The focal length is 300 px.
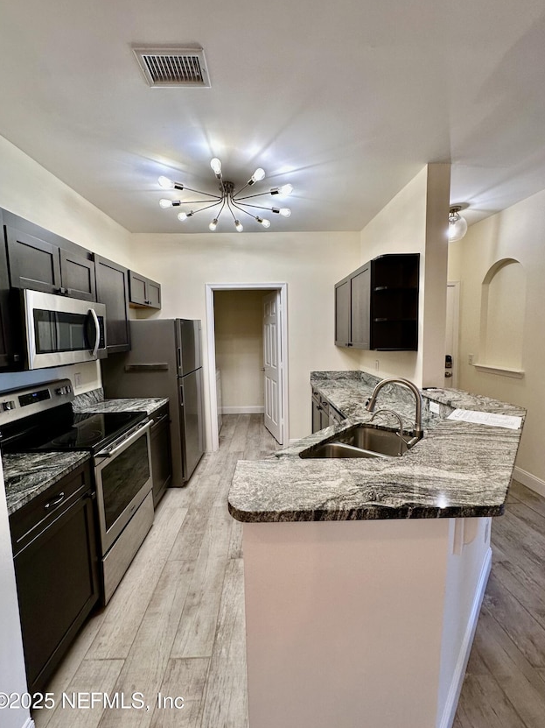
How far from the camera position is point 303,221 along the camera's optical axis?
3434 mm

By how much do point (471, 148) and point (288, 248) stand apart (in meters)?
2.13

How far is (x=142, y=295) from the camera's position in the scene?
3.25m

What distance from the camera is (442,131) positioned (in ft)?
6.05

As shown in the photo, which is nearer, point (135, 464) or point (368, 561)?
point (368, 561)

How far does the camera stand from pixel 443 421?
1.71 metres

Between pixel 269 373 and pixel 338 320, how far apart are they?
1.46m

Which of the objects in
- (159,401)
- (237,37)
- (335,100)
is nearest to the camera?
(237,37)

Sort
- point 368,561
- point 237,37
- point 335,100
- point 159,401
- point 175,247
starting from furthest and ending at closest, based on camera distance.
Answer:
point 175,247 > point 159,401 > point 335,100 > point 237,37 > point 368,561

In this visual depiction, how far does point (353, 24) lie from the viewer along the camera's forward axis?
3.90 ft

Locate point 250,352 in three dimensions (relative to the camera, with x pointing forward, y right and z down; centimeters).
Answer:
(585, -43, -22)

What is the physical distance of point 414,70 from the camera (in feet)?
4.60

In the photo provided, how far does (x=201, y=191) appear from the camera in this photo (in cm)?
261

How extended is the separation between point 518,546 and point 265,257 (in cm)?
360

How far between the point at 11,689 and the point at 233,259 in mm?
3669

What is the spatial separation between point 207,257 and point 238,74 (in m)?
2.43

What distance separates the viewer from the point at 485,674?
1.37m

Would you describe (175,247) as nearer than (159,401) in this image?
No

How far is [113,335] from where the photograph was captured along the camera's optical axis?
2.61 metres

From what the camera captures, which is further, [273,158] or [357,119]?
[273,158]

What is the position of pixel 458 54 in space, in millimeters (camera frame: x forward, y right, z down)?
(1322, 816, -1354)

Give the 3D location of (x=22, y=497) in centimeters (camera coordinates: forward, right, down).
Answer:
(115, -95, 50)

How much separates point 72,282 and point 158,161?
105 centimetres
